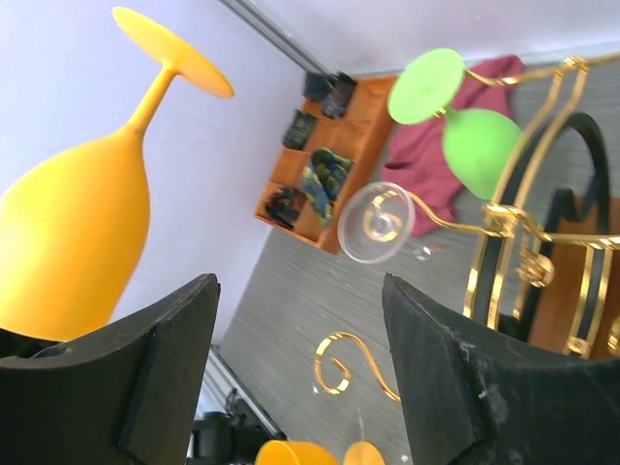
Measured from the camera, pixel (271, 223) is 823mm away.
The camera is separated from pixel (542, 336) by 420mm.
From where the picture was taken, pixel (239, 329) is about 869mm away.
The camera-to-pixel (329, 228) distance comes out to 689mm.
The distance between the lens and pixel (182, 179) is 812mm.
